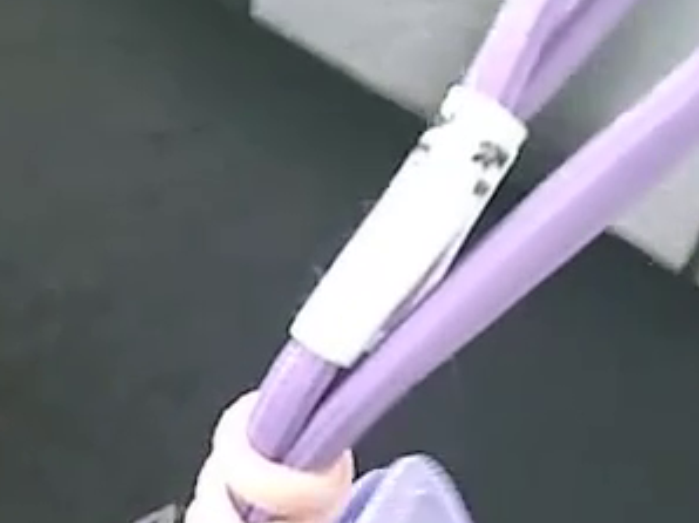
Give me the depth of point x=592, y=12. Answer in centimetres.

around 10.8 centimetres

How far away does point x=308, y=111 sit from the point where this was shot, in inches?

around 21.3 inches

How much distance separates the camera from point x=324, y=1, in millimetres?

around 596 millimetres

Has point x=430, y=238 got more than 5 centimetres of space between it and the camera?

yes

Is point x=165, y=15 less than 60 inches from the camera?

yes

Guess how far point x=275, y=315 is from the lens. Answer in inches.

around 18.2 inches

